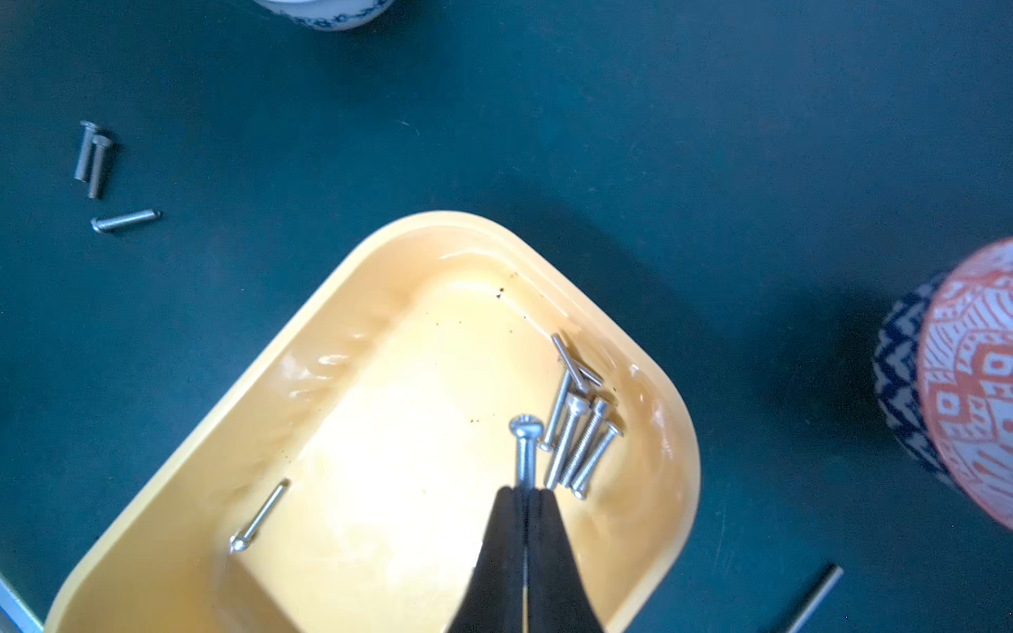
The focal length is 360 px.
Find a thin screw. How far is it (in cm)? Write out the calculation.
Location: (100, 141)
Opposite edges: (99, 196), (102, 135)
Size in pixels = √((102 - 99)² + (196 - 135)²) = 61 px
Actual size ≈ 3.6 cm
Depth = focal length × actual size / size in pixels = 360 × 3.6 / 61 = 21.2 cm
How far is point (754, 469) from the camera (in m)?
0.20
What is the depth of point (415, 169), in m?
0.22
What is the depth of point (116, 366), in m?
0.21
